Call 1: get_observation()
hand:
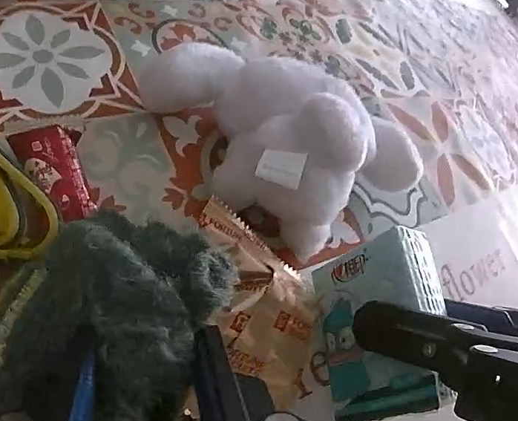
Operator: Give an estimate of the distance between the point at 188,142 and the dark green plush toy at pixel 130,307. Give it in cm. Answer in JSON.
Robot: {"result_cm": 13.0}
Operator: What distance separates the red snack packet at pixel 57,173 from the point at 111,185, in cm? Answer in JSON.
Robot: {"result_cm": 3.2}
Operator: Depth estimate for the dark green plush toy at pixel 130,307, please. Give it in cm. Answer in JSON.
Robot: {"result_cm": 10.9}
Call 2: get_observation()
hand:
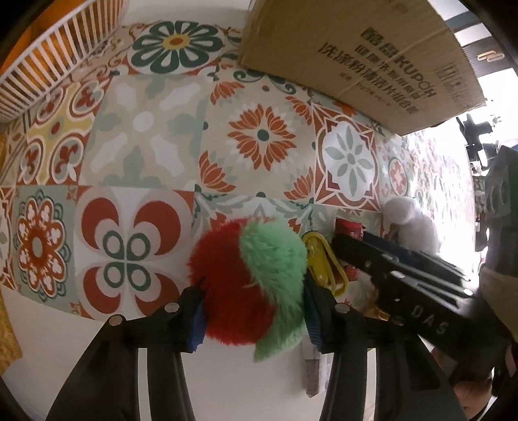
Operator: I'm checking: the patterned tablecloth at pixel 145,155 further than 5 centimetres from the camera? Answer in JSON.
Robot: {"result": true}
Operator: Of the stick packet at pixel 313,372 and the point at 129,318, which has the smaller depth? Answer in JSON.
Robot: {"result": "point at 129,318"}
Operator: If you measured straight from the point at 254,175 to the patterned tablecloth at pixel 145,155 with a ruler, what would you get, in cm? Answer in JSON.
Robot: {"result_cm": 7.9}
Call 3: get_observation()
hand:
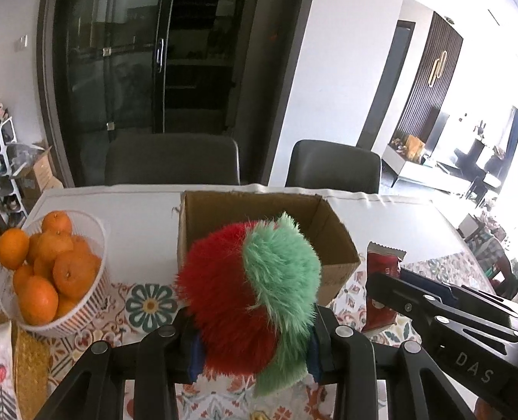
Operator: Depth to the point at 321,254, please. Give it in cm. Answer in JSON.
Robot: {"result_cm": 39.0}
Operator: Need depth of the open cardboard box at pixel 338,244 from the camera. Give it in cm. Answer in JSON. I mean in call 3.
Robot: {"result_cm": 34.2}
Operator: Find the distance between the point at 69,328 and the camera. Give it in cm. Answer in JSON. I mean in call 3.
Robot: {"result_cm": 23.6}
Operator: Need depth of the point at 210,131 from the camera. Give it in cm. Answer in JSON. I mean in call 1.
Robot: {"result_cm": 23.5}
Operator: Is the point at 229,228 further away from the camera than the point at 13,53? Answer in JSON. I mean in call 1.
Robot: {"result": false}
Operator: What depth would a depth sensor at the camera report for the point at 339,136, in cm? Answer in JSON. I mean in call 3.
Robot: {"result_cm": 150.2}
